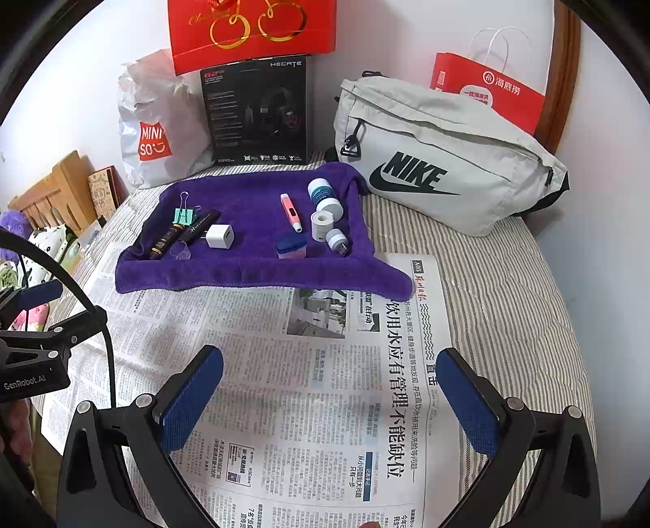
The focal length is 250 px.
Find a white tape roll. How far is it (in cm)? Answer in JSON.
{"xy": [321, 219], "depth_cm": 32.1}
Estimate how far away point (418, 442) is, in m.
0.181
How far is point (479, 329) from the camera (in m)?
0.258
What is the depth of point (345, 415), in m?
0.197
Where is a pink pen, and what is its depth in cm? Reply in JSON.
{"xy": [289, 209], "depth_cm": 34.9}
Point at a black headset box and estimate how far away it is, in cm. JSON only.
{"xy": [258, 101], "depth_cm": 37.2}
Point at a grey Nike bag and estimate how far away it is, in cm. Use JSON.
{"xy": [436, 152], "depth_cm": 30.9}
